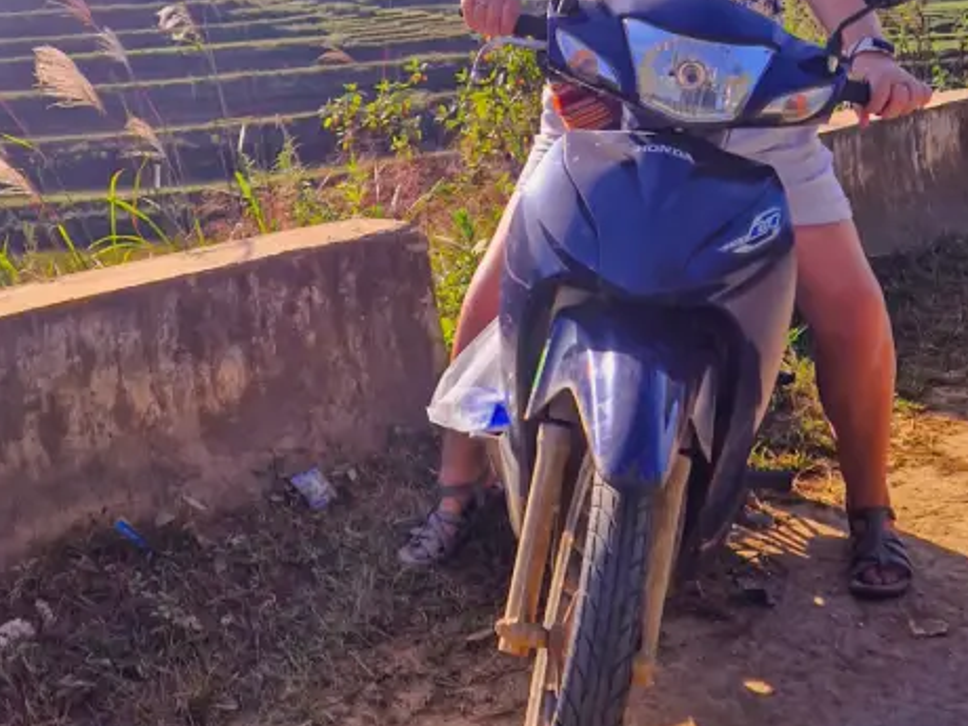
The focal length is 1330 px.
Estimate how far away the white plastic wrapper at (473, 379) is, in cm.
231.4
